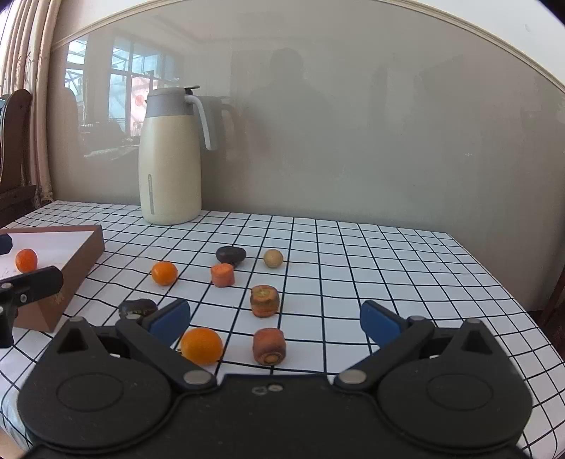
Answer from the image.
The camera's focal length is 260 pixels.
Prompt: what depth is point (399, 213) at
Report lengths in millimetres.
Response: 569

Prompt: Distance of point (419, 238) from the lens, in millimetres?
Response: 510

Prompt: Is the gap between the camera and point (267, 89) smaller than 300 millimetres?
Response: nope

